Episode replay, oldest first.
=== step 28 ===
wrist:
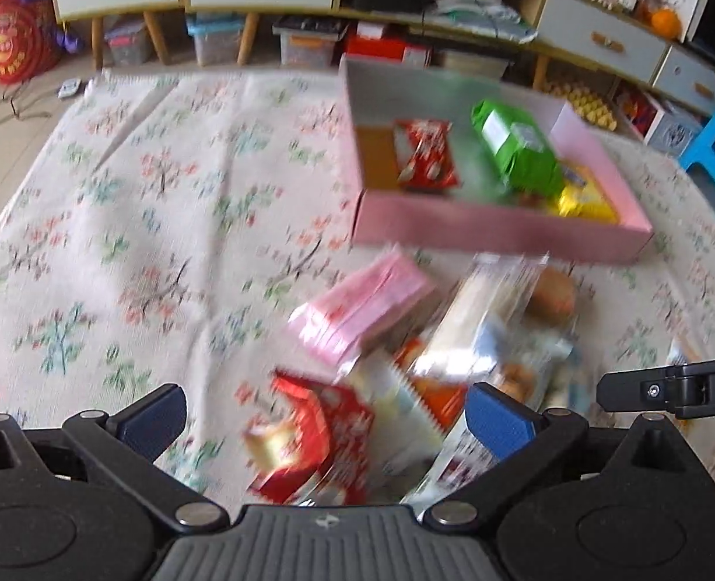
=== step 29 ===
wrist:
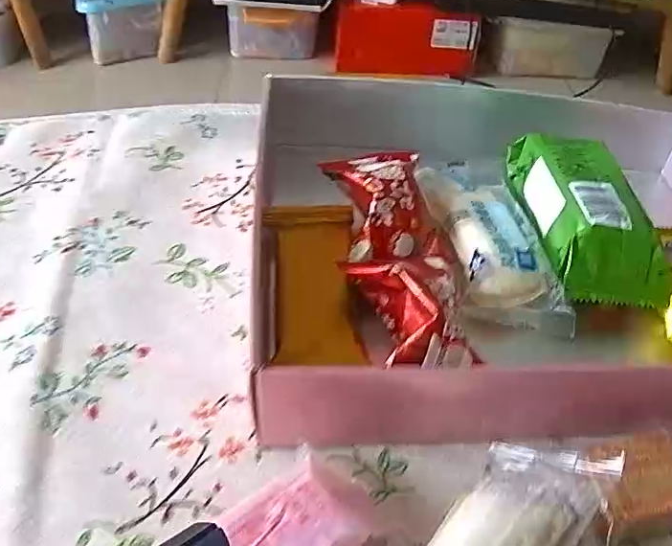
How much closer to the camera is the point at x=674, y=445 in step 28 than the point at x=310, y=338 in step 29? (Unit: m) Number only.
0.210

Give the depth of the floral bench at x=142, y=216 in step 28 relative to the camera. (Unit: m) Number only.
0.275

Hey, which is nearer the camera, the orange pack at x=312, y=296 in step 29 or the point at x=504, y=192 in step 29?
orange pack at x=312, y=296 in step 29

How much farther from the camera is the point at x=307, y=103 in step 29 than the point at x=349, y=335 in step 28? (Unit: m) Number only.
0.159

